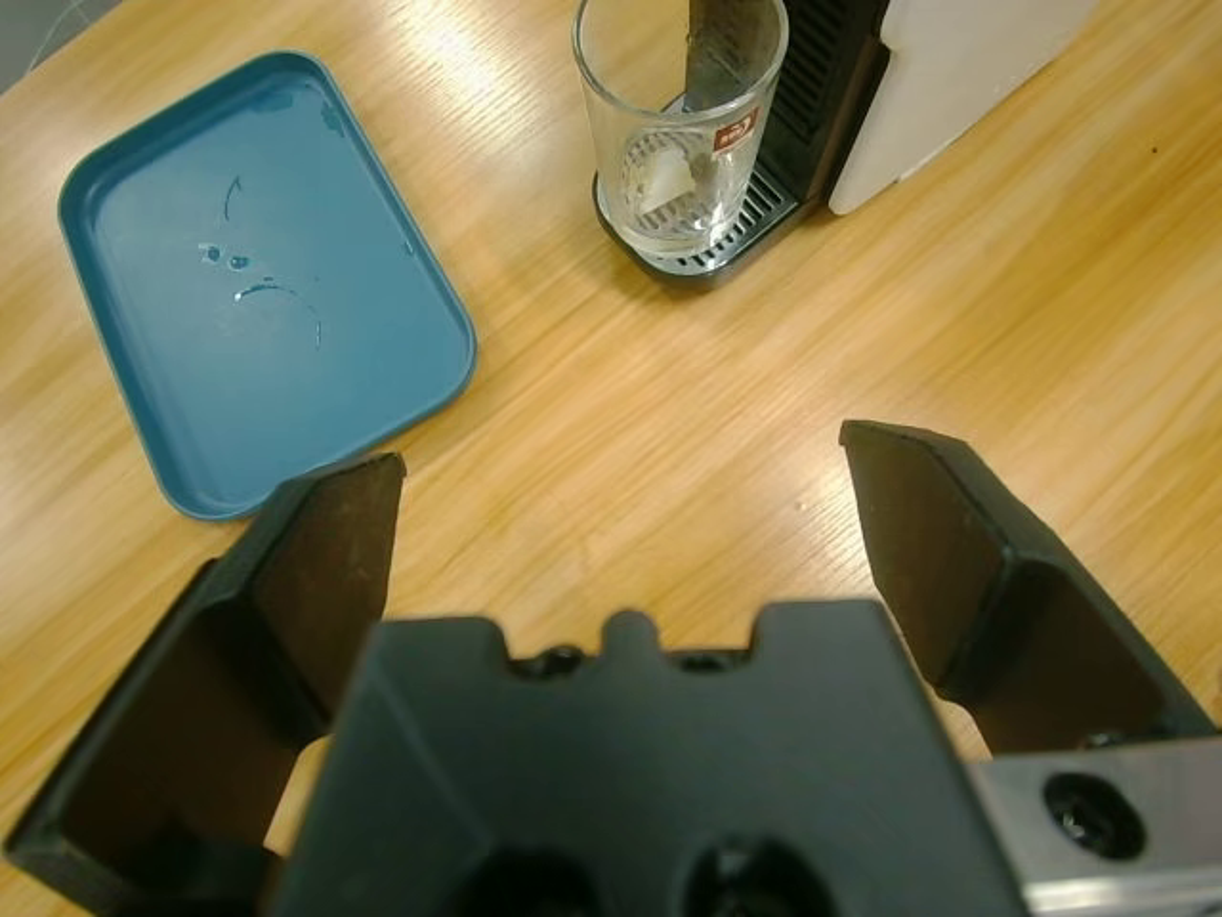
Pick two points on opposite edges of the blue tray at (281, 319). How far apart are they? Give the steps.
Physical size ≈ 17.1 cm
Opposite edges: (111, 362), (401, 204)
Size in pixels = √((401 − 111)² + (362 − 204)²) = 330 px
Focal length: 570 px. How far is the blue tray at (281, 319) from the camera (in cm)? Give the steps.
Distance = focal length × physical size / size in pixels = 570 × 17.1 / 330 = 29.5 cm
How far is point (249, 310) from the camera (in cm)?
29.7
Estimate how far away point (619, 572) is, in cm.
26.6
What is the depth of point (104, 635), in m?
0.272
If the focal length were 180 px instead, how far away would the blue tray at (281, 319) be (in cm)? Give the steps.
Distance = focal length × physical size / size in pixels = 180 × 17.1 / 330 = 9.3 cm
